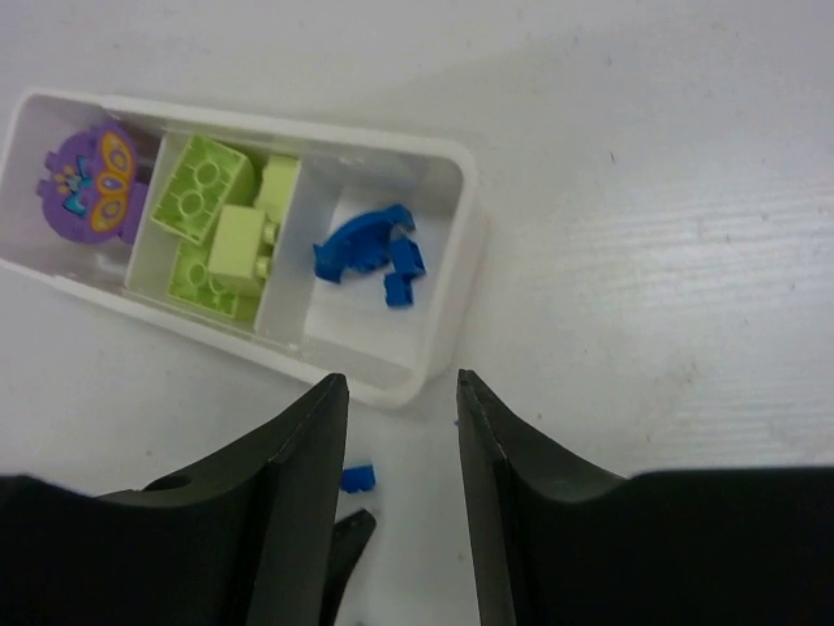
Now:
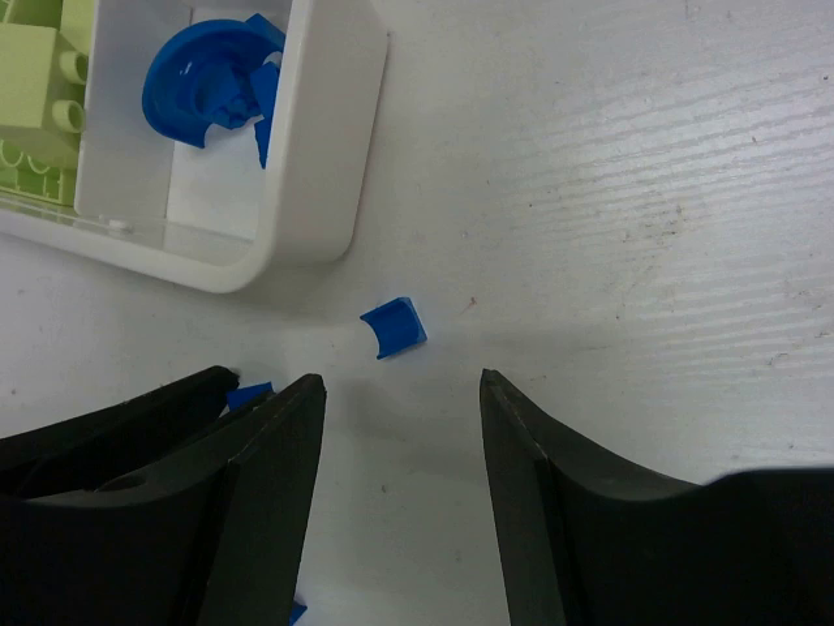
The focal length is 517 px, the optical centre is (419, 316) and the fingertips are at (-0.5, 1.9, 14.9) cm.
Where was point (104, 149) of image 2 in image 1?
[279, 287]
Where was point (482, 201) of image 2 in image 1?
[551, 344]
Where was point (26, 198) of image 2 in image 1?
[205, 312]
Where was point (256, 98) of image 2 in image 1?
[389, 257]
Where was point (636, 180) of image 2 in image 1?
[663, 341]
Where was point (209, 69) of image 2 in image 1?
[360, 238]
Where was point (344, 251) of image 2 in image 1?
[444, 370]
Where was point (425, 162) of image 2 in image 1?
[509, 311]
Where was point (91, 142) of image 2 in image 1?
[272, 283]
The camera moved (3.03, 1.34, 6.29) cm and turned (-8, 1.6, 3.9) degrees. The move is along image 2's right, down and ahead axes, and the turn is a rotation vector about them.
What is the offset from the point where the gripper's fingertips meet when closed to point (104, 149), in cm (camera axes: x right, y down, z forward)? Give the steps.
Match in image 1: (279, 287)
Lens distortion: small
With the camera's turn undone = (279, 287) rotated by (8, -1.6, -3.9) degrees = (257, 223)
Shift in x = 257 - 104 = 153 px
Pixels from centre = 257 - 419 = -162 px
Depth = (focal length * move right - pixels from centre * move ahead) / shift = (517 * 3.03 - (-162) * 6.29) / 153 = (1566.51 - (-1018.98)) / 153 = 2585.49 / 153 = 16.9 cm
Right of the camera ~ -10.4 cm
Down from the camera ~ -5.6 cm
Offset = (right, down, depth) - fingertips = (-10.4, -5.6, 16.9) - (-0.5, 1.9, 14.9) = (-9.9, -7.5, 2.0) cm
Is that point where the fingertips would close? no
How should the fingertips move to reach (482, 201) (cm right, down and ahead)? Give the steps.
Match in image 1: (551, 344)
Lens distortion: small
With the camera's turn undone = (551, 344) rotated by (8, -1.6, -3.9) degrees = (535, 263)
Shift in y = 263 - 201 = 62 px
Pixels from centre = 263 - 316 = -53 px
Depth = (focal length * move down - pixels from centre * move ahead) / shift = (517 * 1.34 - (-53) * 6.29) / 62 = (692.78 - (-333.37)) / 62 = 1026.15 / 62 = 16.6 cm
Right of the camera = (x - centre x) * depth / focal length = (482 - 419) * 16.6 / 517 = 2.0 cm
Down from the camera = (y - centre y) * depth / focal length = (201 - 316) * 16.6 / 517 = -3.7 cm
Offset = (right, down, depth) - fingertips = (2.0, -3.7, 16.6) - (-0.5, 1.9, 14.9) = (2.5, -5.6, 1.7) cm
Is that point where the fingertips would close? no
